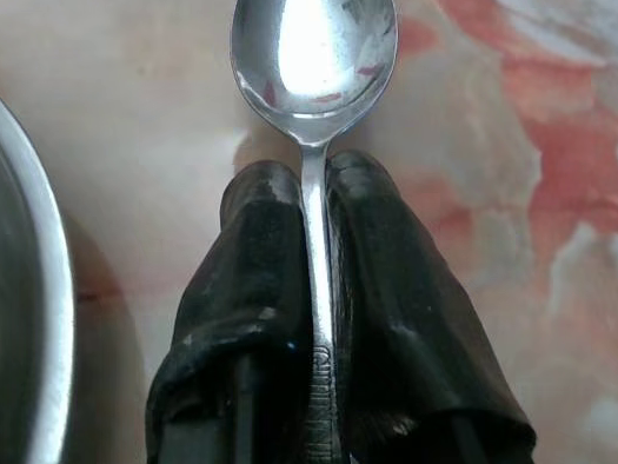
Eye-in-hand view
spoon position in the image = column 314, row 27
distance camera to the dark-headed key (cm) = No dark-headed key visible
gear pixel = Can't see any gear
